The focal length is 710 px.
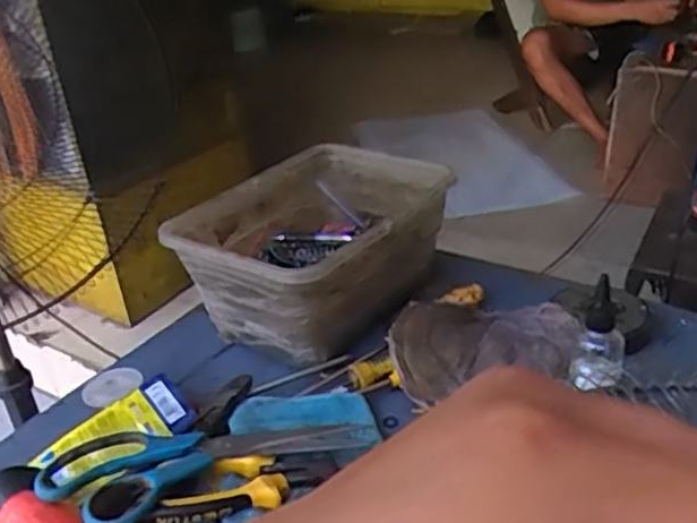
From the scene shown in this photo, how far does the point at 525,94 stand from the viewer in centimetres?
250.8

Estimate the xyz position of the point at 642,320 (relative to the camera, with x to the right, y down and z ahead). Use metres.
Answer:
(0.280, 0.057, 0.671)

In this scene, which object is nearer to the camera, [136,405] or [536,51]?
[136,405]

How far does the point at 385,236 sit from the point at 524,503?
21.38 inches

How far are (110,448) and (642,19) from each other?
213.6 cm

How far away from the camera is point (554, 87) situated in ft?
7.24

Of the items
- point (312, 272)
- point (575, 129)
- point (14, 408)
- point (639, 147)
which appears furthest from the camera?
point (575, 129)

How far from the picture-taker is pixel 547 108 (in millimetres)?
2468

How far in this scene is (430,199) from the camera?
722mm

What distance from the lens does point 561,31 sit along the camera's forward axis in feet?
7.35

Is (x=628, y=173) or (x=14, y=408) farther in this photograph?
(x=628, y=173)

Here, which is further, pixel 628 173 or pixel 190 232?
pixel 628 173

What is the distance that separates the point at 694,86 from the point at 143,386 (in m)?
1.66

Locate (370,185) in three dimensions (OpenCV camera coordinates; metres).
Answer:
(0.026, -0.088, 0.820)

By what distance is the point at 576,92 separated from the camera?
228.6 centimetres

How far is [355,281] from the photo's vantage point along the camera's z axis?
0.66 metres

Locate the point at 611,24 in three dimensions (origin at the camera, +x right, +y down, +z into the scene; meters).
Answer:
(0.835, -0.752, 2.236)

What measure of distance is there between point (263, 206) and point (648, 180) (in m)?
1.46

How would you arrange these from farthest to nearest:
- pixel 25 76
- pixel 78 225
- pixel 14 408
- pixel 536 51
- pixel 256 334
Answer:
pixel 536 51 > pixel 25 76 > pixel 14 408 > pixel 78 225 > pixel 256 334

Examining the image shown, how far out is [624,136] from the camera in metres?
1.87

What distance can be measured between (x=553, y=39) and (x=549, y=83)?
15.0 cm

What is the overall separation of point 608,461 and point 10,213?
83.7 cm

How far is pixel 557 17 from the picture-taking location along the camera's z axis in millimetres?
2226
